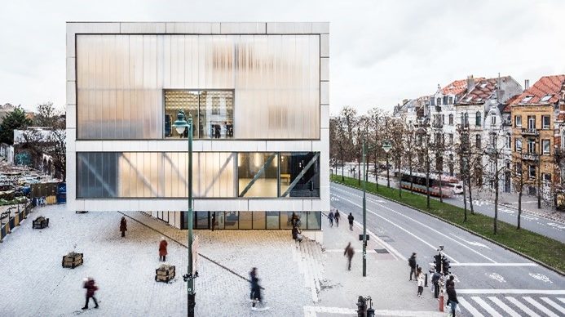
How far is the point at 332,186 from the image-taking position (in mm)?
69000

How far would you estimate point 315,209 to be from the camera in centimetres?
3095

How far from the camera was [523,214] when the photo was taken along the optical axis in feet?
152

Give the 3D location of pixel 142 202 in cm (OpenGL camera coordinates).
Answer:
(-926, -288, -3061)

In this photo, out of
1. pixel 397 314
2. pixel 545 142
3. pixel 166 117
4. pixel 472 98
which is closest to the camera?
pixel 397 314

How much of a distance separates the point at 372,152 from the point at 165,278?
186 feet

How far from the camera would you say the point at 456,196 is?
59.2 metres

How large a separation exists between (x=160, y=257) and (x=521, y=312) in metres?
18.8

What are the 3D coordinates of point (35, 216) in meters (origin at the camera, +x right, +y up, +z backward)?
(-20.43, -4.82, -38.31)

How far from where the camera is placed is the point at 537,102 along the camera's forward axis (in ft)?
182

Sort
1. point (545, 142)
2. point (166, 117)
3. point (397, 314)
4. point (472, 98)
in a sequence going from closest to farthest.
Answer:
1. point (397, 314)
2. point (166, 117)
3. point (545, 142)
4. point (472, 98)

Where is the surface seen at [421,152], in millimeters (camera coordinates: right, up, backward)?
(18985, 838, -63469)

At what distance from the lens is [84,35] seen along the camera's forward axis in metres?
30.3

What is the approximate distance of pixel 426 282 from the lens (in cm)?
2461

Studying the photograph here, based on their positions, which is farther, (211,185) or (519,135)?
(519,135)

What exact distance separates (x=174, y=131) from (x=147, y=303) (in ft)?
42.6

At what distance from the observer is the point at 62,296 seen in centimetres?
2114

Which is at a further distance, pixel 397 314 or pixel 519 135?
pixel 519 135

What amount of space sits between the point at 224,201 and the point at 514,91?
5252cm

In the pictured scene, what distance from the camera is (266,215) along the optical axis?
33.5 metres

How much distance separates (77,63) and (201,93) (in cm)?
837

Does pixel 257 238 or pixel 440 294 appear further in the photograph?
pixel 257 238

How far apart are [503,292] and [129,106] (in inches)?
974
